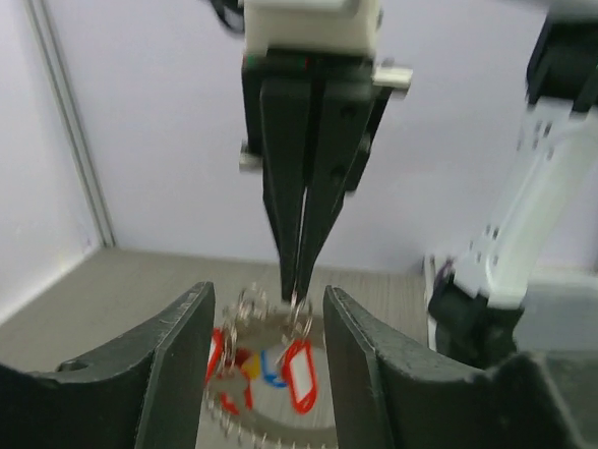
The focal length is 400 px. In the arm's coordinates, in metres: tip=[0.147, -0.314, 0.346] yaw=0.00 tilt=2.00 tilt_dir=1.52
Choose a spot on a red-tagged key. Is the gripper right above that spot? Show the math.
Red-tagged key: pixel (298, 371)
Going straight down, the gripper lands: below the picture
Gap right in the picture ≈ 0.008 m
Gap up in the picture ≈ 0.045 m
Picture right, in the arm's axes = (cos(yaw), sin(yaw)) = (cos(0.00), sin(0.00)) = (1.000, 0.000)
Picture up, in the arm's axes = (-sin(yaw), cos(yaw)) = (0.000, 1.000)
Move = gap right * picture right + gap up * picture up = 0.008 * (1.000, 0.000) + 0.045 * (0.000, 1.000) = (0.008, 0.045) m
Goal = tip + move = (0.147, -0.314) + (0.008, 0.045) = (0.155, -0.269) m
Distance to move = sqrt(0.008^2 + 0.045^2) = 0.046 m
Lined up (within 0.02 m)? 0.046 >= 0.02, so no
